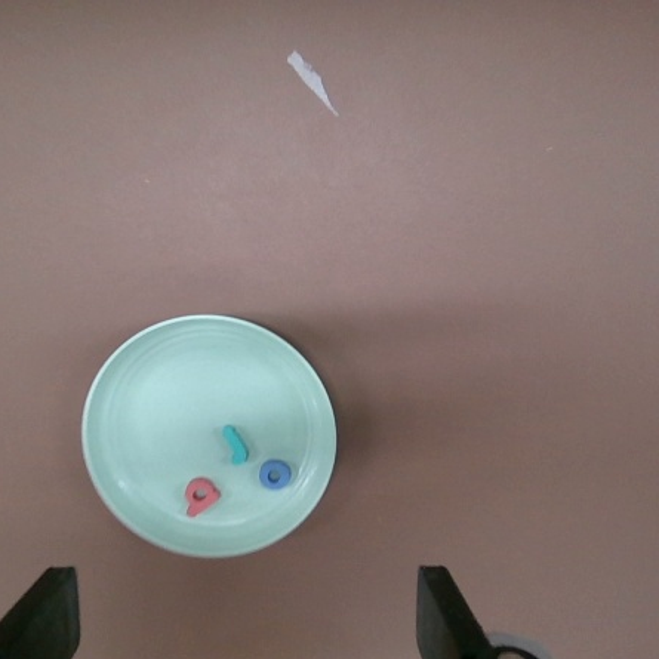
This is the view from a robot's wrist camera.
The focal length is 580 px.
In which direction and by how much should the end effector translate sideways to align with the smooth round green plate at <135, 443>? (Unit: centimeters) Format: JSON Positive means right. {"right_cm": -11.3}
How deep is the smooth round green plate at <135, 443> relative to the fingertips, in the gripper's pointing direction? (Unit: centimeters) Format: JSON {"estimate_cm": 30.2}
